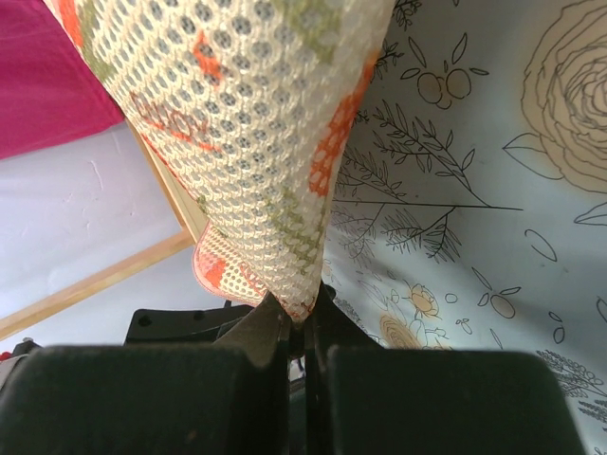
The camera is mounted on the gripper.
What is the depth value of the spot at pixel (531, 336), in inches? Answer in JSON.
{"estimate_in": 4.8}
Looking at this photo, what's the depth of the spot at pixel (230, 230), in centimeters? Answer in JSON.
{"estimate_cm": 8.7}
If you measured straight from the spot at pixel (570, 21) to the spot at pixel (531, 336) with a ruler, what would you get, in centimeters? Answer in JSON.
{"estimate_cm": 9.4}
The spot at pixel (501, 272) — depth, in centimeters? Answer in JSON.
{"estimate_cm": 12.0}
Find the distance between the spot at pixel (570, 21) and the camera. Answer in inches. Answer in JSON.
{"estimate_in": 2.8}
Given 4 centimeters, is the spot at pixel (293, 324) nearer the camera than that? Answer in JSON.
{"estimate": false}
